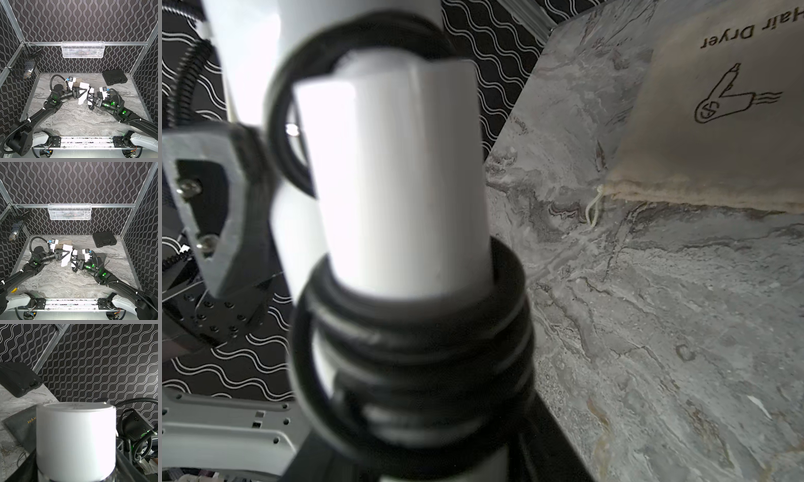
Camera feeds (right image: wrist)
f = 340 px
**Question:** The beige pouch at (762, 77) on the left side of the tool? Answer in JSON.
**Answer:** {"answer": false}

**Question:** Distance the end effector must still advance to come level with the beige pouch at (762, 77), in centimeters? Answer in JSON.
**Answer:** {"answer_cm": 27.2}

